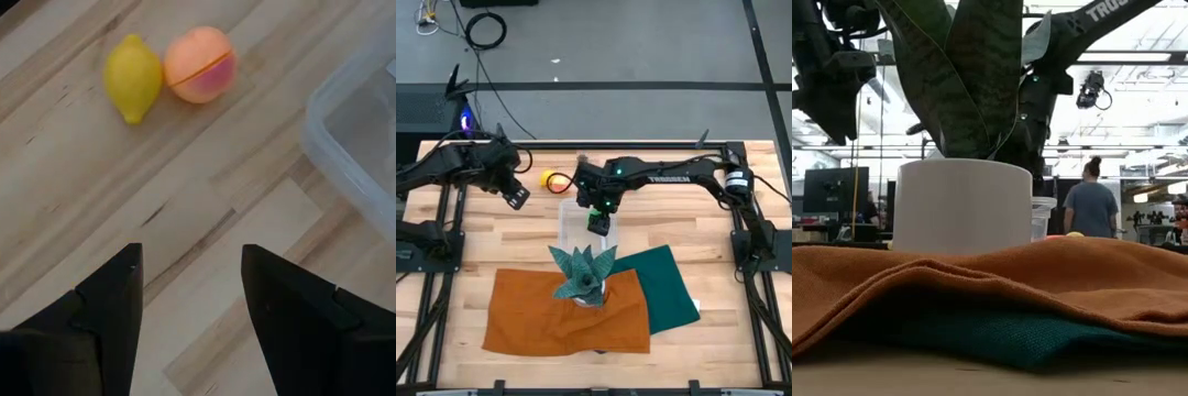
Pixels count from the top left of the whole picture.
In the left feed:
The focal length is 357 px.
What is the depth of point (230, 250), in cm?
27.6
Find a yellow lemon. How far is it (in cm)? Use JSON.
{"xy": [132, 77], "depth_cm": 24.7}
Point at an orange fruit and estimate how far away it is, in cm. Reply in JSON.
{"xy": [201, 63], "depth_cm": 24.2}
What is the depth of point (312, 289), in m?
0.074
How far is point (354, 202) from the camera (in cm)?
28.3
